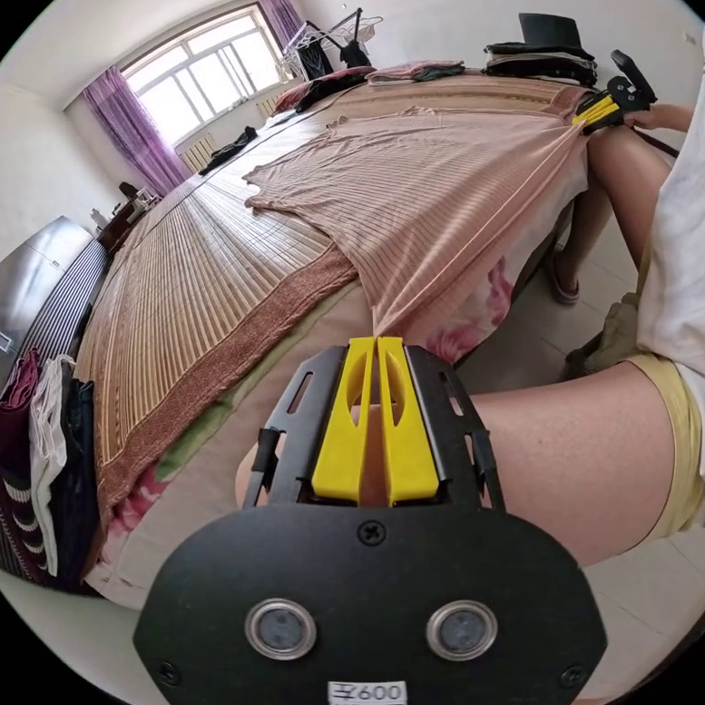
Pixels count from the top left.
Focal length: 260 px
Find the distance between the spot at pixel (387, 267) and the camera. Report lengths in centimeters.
~27.2 centimeters.
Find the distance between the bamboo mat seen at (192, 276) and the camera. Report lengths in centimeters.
~44.0 centimeters.
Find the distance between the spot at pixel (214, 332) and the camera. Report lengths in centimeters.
~31.4 centimeters.
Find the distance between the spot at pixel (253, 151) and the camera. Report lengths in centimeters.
~89.9 centimeters.
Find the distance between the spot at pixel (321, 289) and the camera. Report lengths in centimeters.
~27.0 centimeters.
